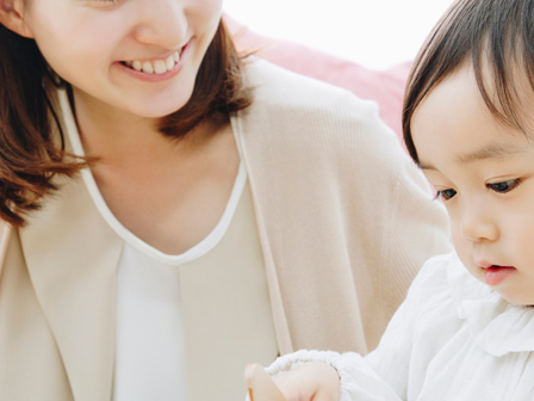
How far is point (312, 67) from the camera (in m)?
1.514
